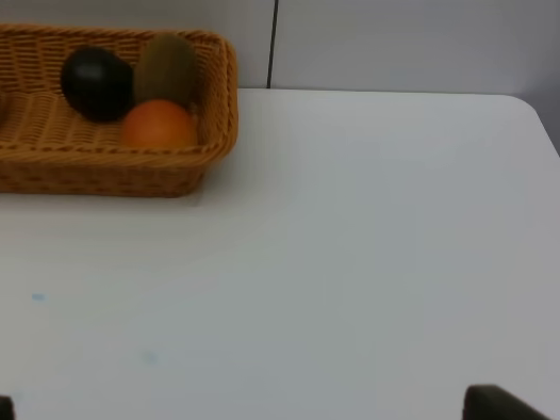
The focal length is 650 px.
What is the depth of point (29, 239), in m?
0.53
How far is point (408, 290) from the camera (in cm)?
50.6
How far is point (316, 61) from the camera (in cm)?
68.6
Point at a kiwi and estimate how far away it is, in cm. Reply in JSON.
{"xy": [164, 67], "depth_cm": 60.1}
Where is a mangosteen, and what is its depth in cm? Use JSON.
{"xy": [97, 82], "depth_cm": 59.9}
